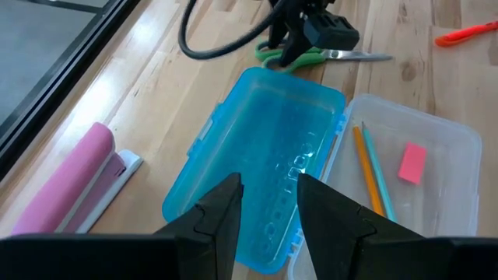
Question: For the TCP to reach the green-handled scissors at x=317, y=55, what translation is needed in the TCP frame? Measure in cm.
Answer: 8.4 to the right, 4.9 up and 28.6 forward

Question: does the gripper's pointing line pass within 3 cm of the blue lid at x=265, y=138
Answer: No

Question: How far left or right of the fingertips is the orange-red pen at x=457, y=37? Measure in cm.
Answer: 28.3 to the right

Question: In the approach direction, what's the distance between the fingertips and the blue lid at x=265, y=138? Measure in cm. Digits only.
Answer: 20.6

Question: Is the tiny red eraser at x=410, y=172 leftwards compared to the claw?
Answer: No

Question: Along the gripper's pointing direction, would the orange-red pen at x=457, y=37 lie beyond a 10 cm advance?
Answer: Yes

